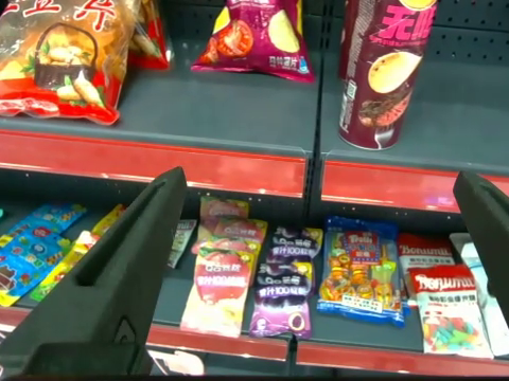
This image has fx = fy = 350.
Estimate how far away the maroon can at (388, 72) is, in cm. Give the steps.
Actual span: about 6.3 cm
Opposite edges: (346, 66), (416, 76)
Span in pixels = sqrt((416 - 346)^2 + (76 - 66)^2) = 71 px
Depth = focal length * actual span / span in pixels = 350 * 6.3 / 71 = 31.1 cm
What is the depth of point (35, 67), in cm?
35.8
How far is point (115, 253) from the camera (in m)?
0.086
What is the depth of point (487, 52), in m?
0.537
